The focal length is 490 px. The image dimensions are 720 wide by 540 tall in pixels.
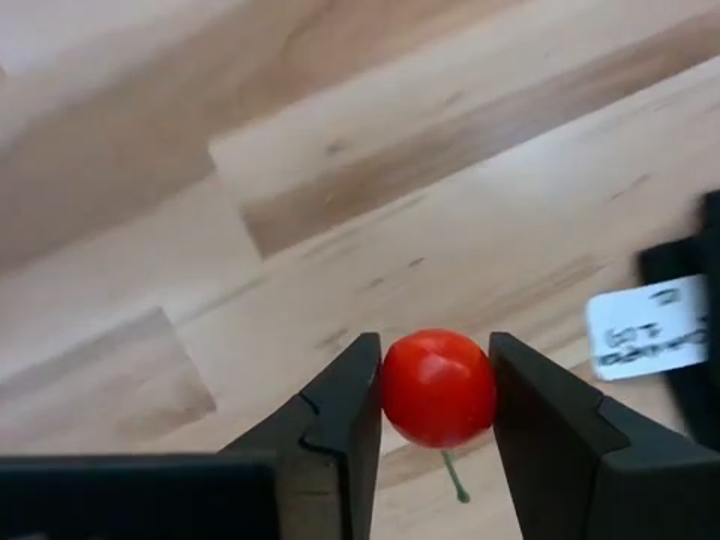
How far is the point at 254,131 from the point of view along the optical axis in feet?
0.573

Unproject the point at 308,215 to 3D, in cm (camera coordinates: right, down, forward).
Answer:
(-1.8, -2.0, 17.9)

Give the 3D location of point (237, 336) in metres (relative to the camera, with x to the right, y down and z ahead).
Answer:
(-0.045, 0.025, 0.187)

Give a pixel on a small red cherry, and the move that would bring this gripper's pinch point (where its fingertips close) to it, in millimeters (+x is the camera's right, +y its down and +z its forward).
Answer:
(438,386), offset (-4, 2, -15)

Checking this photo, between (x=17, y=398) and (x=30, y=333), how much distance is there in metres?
0.026

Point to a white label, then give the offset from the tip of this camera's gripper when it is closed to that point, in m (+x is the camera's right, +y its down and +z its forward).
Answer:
(648, 326), offset (0.094, 0.002, 0.072)

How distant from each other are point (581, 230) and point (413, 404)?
122mm

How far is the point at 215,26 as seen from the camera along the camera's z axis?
0.554ft

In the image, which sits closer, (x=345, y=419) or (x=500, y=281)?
(x=345, y=419)

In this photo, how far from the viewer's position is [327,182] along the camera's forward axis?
0.178 m

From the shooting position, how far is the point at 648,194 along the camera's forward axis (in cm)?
17.9

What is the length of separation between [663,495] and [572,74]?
16.5 cm

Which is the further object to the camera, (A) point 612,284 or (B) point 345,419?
(A) point 612,284

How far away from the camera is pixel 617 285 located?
0.604ft

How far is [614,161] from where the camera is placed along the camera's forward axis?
0.177 metres

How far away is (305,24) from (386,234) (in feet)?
0.255

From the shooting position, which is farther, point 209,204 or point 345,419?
point 209,204

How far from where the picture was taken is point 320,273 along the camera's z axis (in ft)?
0.600

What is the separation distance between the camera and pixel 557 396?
7.2 cm
